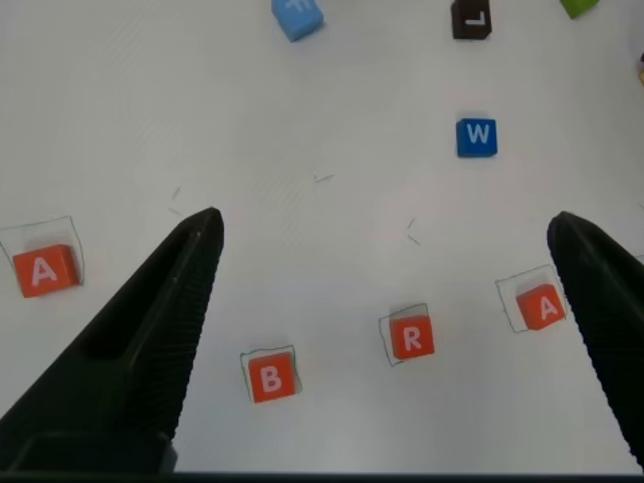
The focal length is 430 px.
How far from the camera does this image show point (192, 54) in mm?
336

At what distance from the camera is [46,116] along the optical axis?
0.320 m

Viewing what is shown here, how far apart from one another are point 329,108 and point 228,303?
172 mm

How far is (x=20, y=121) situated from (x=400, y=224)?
288mm

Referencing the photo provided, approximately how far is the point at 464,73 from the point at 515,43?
5.9 centimetres

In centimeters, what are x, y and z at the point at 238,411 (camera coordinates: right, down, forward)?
(-6.1, 12.5, 32.3)

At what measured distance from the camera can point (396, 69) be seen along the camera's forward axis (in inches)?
14.07

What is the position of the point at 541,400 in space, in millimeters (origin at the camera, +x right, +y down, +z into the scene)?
(187, 135, 355)

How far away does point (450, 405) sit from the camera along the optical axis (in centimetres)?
34.4

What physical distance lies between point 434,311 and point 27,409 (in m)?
0.313

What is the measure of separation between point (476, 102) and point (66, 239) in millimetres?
340

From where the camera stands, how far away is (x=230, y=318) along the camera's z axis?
32.7cm

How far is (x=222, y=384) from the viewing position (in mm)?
323

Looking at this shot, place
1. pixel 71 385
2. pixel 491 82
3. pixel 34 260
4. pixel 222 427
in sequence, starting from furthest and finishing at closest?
pixel 491 82 > pixel 222 427 > pixel 34 260 > pixel 71 385

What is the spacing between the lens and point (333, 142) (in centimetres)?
34.6

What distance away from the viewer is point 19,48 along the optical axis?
321 millimetres

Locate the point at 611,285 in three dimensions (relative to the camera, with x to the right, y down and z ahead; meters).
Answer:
(0.063, 0.009, 0.090)

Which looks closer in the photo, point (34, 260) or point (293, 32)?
point (34, 260)

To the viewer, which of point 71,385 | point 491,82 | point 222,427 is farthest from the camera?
point 491,82

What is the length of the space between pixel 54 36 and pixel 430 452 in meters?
0.424

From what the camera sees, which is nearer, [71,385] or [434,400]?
[71,385]

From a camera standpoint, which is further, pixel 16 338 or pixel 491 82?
pixel 491 82

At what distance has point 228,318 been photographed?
32.7 cm
